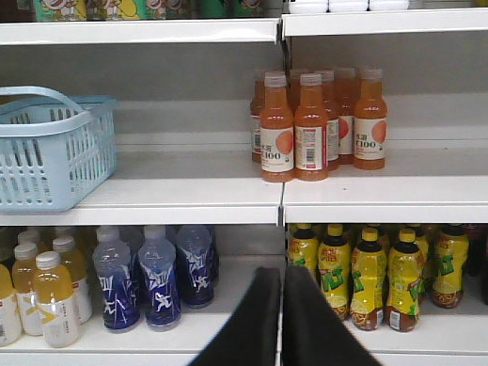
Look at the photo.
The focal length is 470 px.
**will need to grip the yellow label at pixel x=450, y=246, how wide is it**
~2.1 inches

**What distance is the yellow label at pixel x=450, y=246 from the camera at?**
~36.9 inches

